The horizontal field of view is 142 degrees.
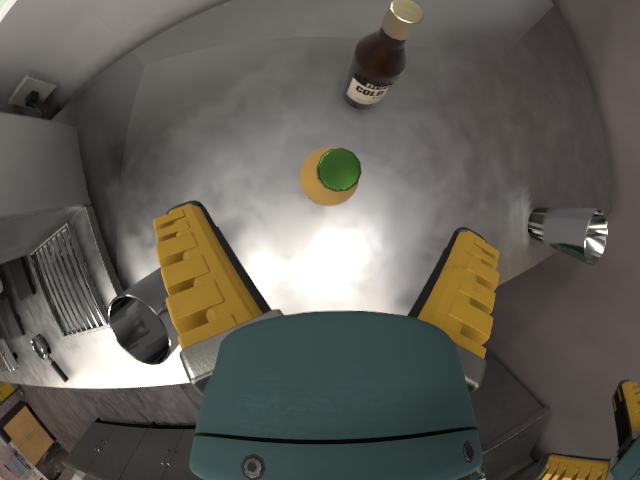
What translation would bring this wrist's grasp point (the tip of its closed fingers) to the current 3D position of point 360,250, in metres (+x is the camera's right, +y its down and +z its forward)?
(0.055, 0.016, 0.264)

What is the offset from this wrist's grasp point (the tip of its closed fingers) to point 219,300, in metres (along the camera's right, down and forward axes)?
(-0.032, 0.016, -0.054)

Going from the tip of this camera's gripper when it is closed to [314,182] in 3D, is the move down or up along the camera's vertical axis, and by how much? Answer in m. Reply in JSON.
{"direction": "up", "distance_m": 0.048}

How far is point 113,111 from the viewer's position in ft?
1.040

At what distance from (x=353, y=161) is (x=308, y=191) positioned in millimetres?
81

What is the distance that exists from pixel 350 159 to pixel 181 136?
1.024 ft

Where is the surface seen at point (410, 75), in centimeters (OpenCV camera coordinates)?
(14.2, -25.8, 33.2)

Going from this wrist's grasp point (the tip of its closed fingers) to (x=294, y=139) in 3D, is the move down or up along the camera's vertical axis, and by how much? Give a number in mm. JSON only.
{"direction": "up", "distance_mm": 142}

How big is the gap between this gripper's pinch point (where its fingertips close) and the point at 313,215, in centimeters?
25.4

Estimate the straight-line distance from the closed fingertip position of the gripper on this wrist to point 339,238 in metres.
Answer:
0.260

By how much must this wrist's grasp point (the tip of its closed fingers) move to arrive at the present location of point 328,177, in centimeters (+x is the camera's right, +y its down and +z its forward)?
(0.0, -3.9, 4.2)

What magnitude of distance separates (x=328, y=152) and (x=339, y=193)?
0.064 meters

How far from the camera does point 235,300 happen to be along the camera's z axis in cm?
6.6

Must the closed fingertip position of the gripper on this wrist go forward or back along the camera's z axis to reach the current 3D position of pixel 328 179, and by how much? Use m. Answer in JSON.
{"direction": "forward", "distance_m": 0.042}

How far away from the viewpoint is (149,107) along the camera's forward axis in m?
0.323

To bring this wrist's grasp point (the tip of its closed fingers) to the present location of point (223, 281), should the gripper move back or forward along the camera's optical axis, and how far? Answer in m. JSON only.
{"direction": "back", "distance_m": 0.048}

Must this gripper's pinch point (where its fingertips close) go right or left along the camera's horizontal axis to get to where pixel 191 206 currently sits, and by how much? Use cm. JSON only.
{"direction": "left", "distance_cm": 5.9}

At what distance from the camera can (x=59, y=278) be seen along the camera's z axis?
32.2cm

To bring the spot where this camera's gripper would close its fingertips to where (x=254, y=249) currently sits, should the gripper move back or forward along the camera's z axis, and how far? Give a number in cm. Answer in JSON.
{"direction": "forward", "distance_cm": 25.7}

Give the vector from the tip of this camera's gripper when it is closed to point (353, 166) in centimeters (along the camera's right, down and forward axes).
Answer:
(1.6, -4.6, 4.1)
